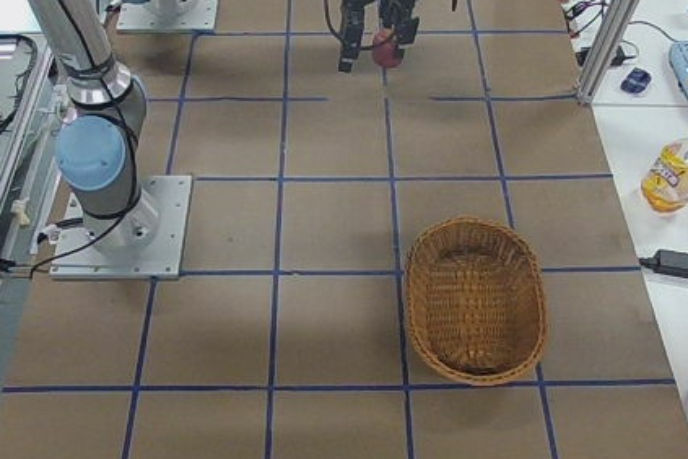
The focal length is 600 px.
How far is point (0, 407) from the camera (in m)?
1.042
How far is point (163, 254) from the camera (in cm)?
118.6
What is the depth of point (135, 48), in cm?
150.2
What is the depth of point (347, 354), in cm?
109.5
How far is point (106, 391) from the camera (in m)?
1.060
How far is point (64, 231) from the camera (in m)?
1.218
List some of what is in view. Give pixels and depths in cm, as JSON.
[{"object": "orange juice bottle", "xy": [679, 173], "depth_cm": 126.2}, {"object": "dark checkered pouch", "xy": [636, 80], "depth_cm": 152.0}]
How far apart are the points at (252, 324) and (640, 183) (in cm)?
94.0
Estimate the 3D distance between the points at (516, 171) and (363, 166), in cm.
33.2
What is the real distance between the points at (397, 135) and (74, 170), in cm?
68.8
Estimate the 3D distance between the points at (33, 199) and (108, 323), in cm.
142.3
